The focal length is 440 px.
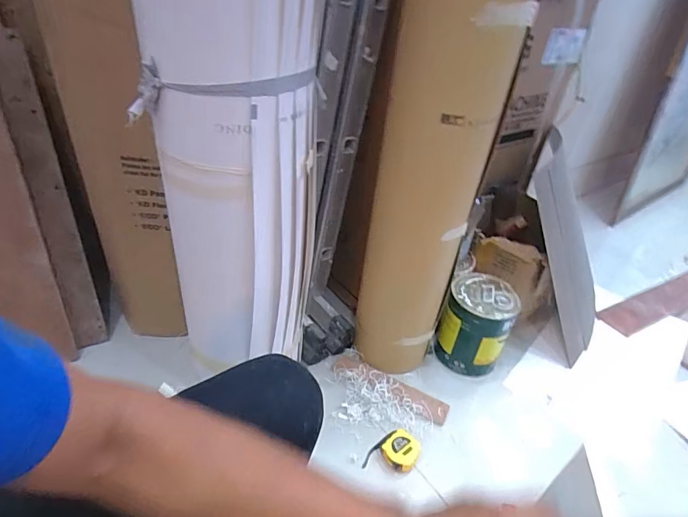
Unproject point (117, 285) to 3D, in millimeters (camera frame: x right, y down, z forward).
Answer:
(-521, 61, 1006)

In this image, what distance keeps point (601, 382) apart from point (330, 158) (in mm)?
870

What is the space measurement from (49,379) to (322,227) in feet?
2.596

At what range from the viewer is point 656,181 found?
1911 millimetres

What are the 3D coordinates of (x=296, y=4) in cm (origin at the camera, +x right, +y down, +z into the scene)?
(-5.0, -26.3, 45.5)

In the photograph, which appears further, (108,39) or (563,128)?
(563,128)

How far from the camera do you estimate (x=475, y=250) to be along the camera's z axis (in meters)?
1.141

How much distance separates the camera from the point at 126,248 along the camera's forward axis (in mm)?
942

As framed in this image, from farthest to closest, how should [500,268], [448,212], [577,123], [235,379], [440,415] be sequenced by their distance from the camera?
[577,123]
[500,268]
[440,415]
[448,212]
[235,379]

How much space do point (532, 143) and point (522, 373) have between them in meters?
0.632

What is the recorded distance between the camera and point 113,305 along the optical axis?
1.034 metres

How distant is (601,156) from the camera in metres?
1.806

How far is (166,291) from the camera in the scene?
997 millimetres

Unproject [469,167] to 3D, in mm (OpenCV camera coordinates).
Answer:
(227, -164, 793)

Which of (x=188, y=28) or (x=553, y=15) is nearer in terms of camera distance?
(x=188, y=28)

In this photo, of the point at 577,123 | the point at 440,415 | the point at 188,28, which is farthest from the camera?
the point at 577,123

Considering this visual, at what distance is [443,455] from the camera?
3.018ft

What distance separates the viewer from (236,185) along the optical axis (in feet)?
2.088

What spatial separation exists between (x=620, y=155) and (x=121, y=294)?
6.115 ft

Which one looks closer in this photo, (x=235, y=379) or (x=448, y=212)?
(x=235, y=379)

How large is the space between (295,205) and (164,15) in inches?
13.30

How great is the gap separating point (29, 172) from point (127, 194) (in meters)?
0.211

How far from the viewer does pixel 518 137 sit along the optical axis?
3.950 ft
